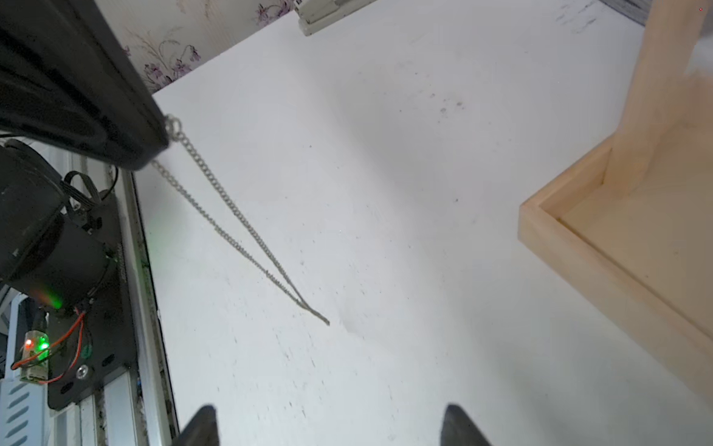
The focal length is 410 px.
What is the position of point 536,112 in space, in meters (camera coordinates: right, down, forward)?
(0.144, -0.084, 0.341)

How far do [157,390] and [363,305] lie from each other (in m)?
0.16

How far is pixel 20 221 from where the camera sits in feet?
0.86

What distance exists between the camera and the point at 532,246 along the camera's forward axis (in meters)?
0.28

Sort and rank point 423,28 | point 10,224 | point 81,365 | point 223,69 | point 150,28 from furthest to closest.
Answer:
point 150,28, point 223,69, point 423,28, point 81,365, point 10,224

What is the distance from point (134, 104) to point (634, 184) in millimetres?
294

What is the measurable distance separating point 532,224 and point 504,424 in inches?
4.19

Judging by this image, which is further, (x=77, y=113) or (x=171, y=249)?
(x=171, y=249)

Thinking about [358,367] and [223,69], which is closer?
[358,367]

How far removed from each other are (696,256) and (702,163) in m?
0.07

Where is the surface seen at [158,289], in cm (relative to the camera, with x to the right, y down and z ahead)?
(-16.9, 5.2, 33.9)

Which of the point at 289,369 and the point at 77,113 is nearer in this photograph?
the point at 77,113

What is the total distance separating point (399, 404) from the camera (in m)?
0.25

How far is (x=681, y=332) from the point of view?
20.7cm

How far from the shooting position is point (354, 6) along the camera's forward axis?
0.49 meters

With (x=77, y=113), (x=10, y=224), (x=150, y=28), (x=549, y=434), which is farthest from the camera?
(x=150, y=28)

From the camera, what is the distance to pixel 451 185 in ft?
1.06

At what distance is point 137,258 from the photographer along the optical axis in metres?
0.37

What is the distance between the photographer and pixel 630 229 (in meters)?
0.27

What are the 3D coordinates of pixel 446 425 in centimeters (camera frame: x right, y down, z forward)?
(2.0, 4.2, 9.7)

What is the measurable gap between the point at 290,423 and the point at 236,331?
75 mm

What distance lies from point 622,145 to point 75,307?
0.41 m

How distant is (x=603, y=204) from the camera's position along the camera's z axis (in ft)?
0.94
